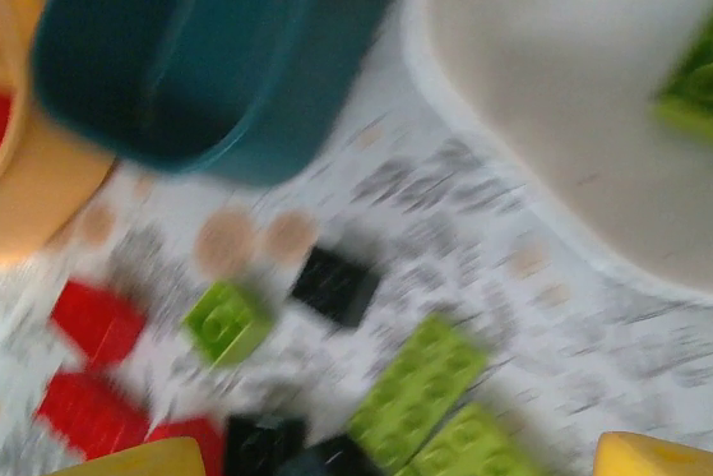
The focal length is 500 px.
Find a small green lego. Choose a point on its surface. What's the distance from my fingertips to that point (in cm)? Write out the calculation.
Where the fingertips would meet: at (399, 460), depth: about 9.3 cm
Small green lego: at (228, 322), depth: about 23.8 cm
Forward = object depth - fingertip depth = 23.8 - 9.3 = 14.5 cm
Right of the fingertips: about -8.0 cm
Down from the fingertips: about -1.1 cm
Total distance = sqrt(forward^2 + right^2 + down^2) = sqrt(14.5^2 + (-8.0)^2 + (-1.1)^2) = 16.6 cm
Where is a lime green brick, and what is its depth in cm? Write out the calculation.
Pixel: (435, 366)
Opposite edges: (366, 451), (461, 334)
Size in pixels = sqrt((461 - 366)^2 + (451 - 334)^2) = 151 px
Physical size: about 6.4 cm
Depth = focal length * physical size / size in pixels = 500 * 6.4 / 151 = 21.2 cm
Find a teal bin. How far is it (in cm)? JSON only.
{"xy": [217, 69], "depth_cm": 28.8}
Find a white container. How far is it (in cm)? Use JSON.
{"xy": [546, 60], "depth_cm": 21.2}
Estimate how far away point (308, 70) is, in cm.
20.8
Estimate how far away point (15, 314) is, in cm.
33.4
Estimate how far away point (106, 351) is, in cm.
27.1
